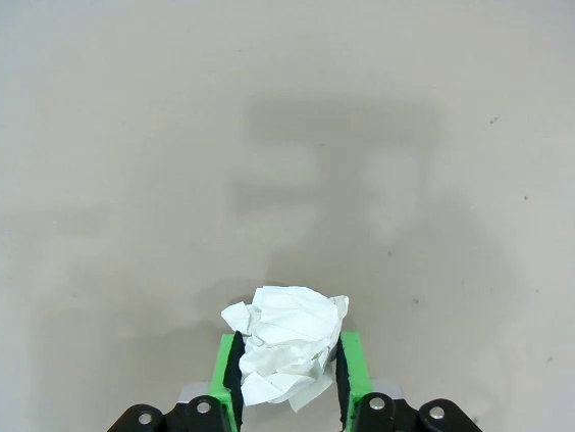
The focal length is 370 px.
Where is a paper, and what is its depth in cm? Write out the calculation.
Position in the image: (290, 327)
Edges: (273, 402), (287, 287)
Apparent size = √((287 − 273)² + (402 − 287)²) = 116 px
Actual size ≈ 4.3 cm
Distance = focal length × actual size ÷ apparent size = 370 × 4.3 ÷ 116 = 13.7 cm
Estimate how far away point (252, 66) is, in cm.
13.7
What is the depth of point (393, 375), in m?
0.16
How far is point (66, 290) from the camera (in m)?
0.16
